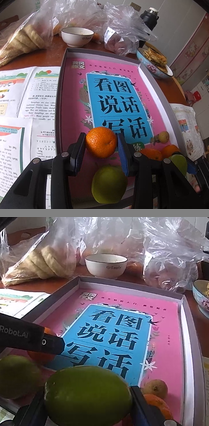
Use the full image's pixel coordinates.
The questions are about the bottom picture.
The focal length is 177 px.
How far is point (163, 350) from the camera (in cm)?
21.9
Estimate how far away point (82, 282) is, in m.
0.36
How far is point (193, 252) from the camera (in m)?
0.31
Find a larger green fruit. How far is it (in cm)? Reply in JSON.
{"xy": [89, 399], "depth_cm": 9.1}
